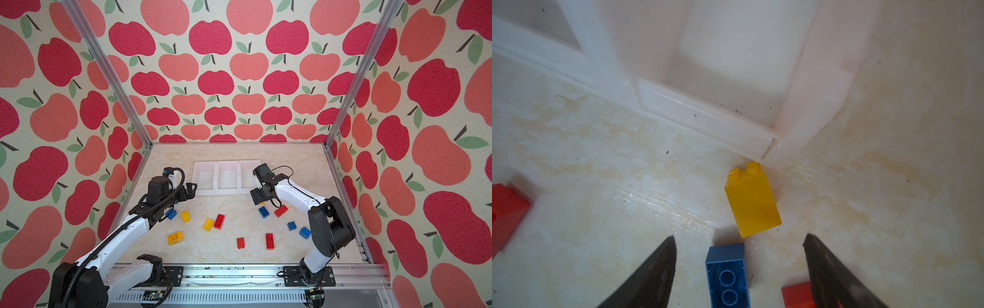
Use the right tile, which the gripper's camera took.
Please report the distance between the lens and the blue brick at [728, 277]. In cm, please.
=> 14.2
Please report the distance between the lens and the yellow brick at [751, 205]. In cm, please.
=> 12.8
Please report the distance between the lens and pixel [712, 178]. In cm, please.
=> 15.6
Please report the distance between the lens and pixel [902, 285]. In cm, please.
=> 16.0
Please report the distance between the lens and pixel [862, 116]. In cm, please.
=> 14.9
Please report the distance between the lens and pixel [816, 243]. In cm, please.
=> 8.4
